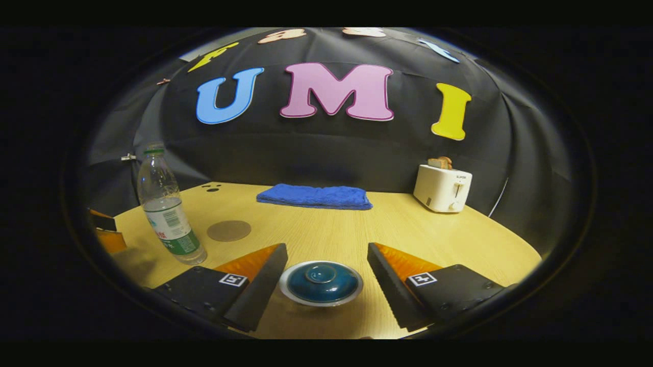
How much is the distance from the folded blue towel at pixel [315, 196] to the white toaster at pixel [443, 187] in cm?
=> 41.6
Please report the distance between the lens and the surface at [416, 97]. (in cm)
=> 45.9
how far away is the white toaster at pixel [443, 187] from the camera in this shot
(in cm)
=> 41.2
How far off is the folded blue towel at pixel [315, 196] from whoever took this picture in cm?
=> 53.7
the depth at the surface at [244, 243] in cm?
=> 27.4
